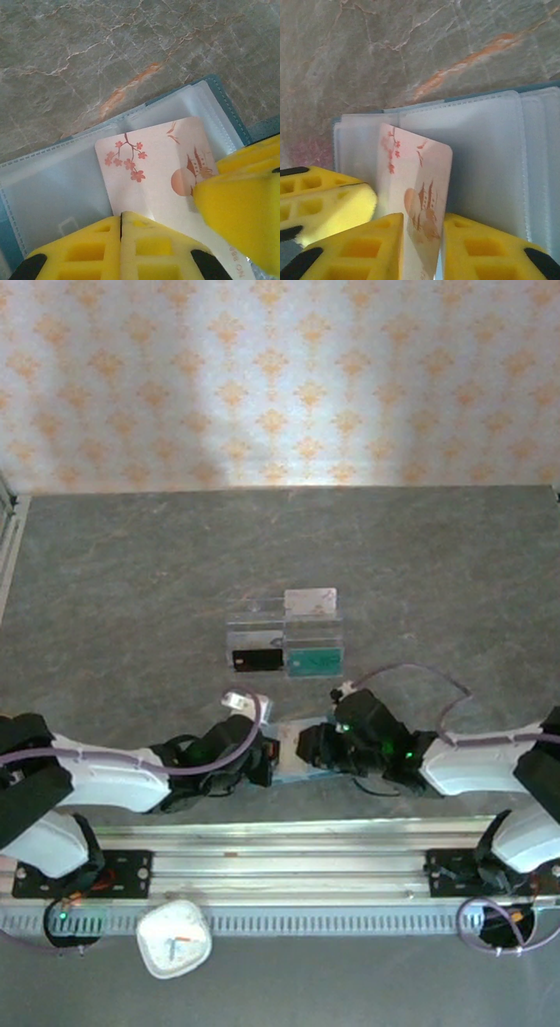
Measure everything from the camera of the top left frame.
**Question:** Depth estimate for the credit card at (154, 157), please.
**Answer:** About 108 mm

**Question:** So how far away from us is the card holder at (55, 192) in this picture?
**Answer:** About 95 mm

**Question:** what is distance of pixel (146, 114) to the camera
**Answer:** About 124 mm

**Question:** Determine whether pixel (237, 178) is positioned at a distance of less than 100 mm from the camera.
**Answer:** Yep

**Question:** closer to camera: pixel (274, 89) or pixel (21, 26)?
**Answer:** Pixel (21, 26)

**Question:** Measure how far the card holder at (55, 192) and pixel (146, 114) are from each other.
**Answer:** About 61 mm

